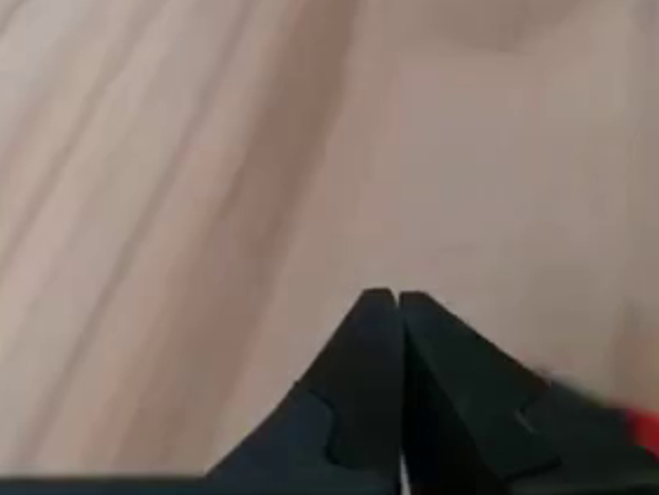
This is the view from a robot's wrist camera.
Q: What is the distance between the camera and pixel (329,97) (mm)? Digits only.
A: 293
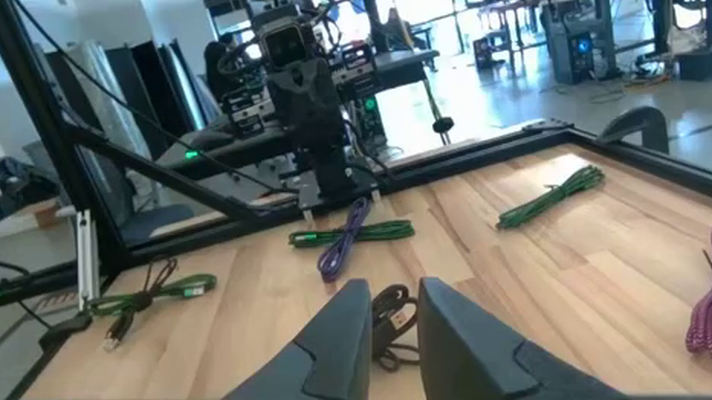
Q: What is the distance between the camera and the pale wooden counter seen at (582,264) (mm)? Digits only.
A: 442
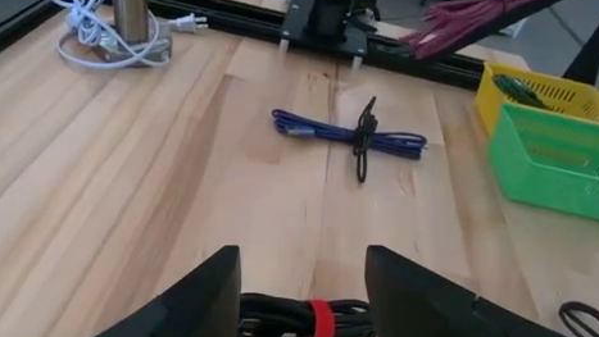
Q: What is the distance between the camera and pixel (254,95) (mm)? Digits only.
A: 499
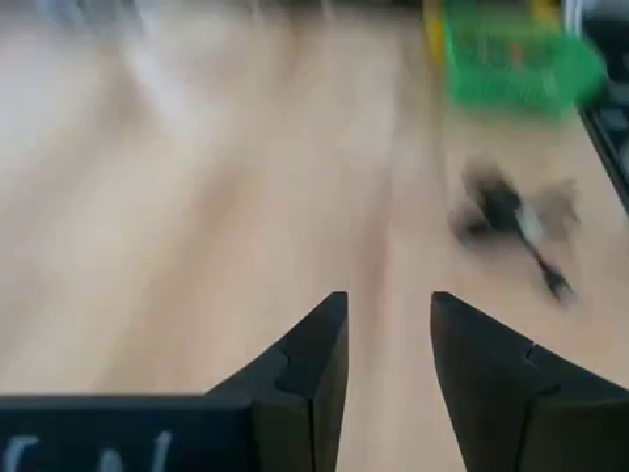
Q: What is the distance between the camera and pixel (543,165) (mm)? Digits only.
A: 395
